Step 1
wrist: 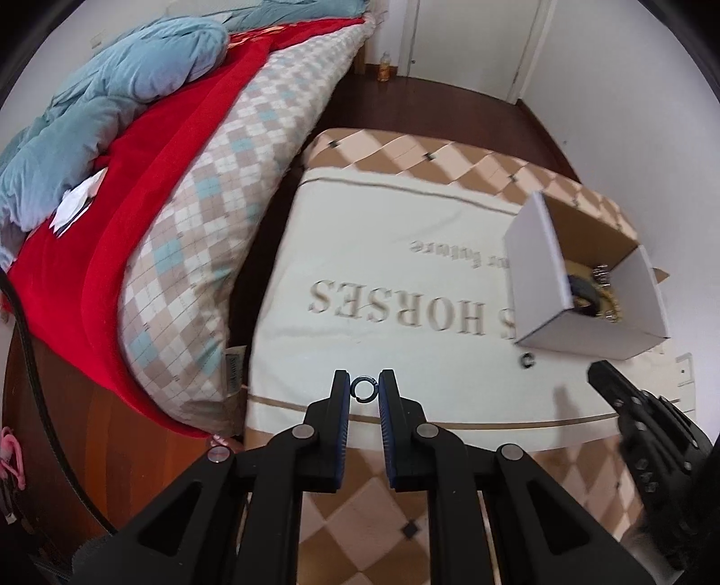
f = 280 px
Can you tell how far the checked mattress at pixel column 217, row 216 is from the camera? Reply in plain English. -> It's about 25 cm away.
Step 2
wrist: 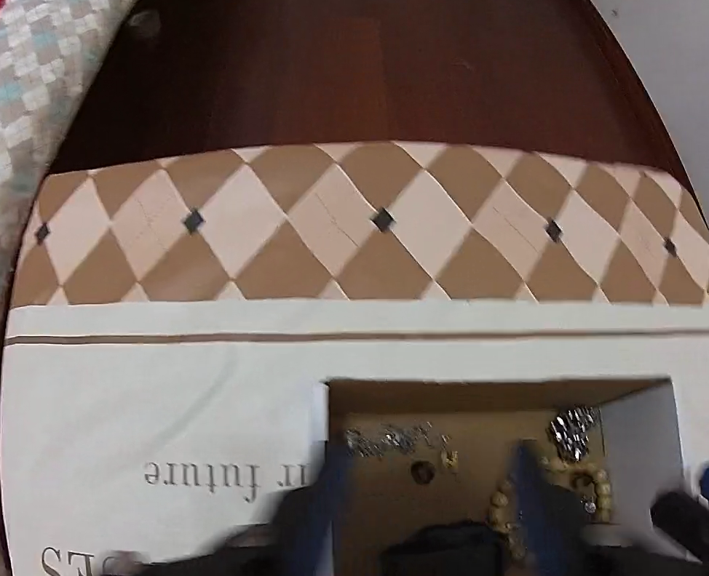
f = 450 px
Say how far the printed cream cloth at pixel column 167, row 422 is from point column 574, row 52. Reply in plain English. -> Just about 146 cm.
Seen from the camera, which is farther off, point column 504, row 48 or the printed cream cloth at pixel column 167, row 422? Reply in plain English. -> Point column 504, row 48.
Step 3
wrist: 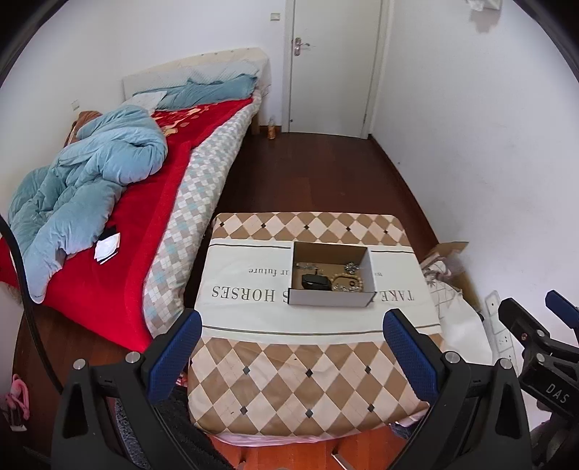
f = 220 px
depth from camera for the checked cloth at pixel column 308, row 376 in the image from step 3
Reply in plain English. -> 37 cm from the camera.
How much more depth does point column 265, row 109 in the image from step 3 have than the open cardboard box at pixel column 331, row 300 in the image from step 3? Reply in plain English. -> Estimated 148 cm.
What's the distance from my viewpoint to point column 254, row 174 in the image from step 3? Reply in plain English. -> Around 158 cm.
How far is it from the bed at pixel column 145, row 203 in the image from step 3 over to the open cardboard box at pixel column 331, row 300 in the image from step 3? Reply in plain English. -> Just about 62 cm.
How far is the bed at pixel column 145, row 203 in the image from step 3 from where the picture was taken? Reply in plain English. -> 59 cm from the camera.
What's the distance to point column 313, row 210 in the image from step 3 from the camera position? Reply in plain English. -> That's 135 cm.
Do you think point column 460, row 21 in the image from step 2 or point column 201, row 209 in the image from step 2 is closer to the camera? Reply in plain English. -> Point column 201, row 209 in the image from step 2 is in front.
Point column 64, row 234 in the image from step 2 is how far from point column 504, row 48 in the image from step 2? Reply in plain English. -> Somewhere around 121 cm.
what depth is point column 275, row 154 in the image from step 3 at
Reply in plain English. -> Looks like 180 cm.
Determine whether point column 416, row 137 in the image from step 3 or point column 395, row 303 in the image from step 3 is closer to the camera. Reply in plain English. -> Point column 395, row 303 in the image from step 3, by the look of it.
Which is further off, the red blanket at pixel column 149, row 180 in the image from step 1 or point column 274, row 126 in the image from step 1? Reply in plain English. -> point column 274, row 126 in the image from step 1
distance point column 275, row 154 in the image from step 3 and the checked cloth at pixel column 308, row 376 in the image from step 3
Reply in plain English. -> I'd say 177 cm.
